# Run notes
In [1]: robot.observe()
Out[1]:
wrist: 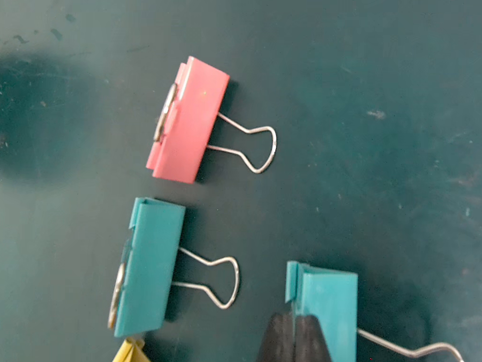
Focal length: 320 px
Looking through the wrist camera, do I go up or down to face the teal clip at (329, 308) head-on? up
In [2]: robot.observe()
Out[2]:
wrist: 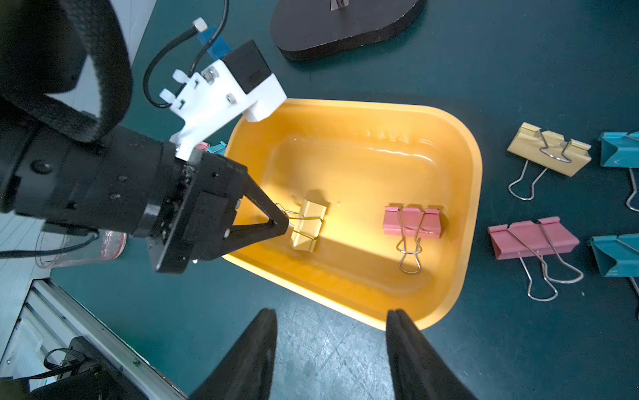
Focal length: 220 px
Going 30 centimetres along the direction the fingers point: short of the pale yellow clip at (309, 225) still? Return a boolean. false
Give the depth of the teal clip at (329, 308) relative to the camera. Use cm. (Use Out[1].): 9.1 centimetres
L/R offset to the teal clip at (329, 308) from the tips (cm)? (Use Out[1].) 1.3 centimetres right
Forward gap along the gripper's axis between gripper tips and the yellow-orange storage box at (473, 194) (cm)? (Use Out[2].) 8.4 centimetres
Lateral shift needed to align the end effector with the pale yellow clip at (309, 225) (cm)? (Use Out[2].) 1.9 centimetres left
